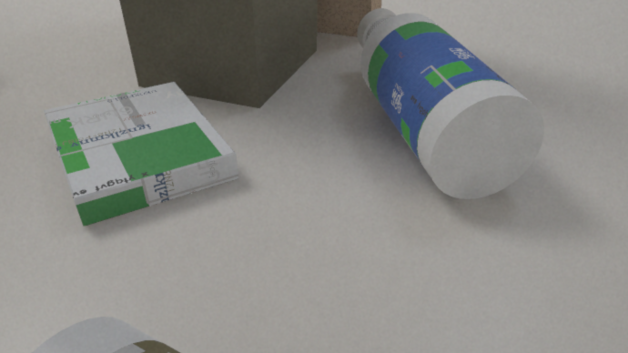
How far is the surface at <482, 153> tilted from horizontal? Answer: 90°
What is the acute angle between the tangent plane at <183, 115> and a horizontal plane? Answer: 0°
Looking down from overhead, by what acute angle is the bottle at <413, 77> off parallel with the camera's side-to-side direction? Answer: 78°
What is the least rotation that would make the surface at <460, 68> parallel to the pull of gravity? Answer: 82°
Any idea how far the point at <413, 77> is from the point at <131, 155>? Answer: 0.140 m
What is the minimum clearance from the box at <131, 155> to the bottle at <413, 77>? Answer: 0.082 m
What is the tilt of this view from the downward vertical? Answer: 55°
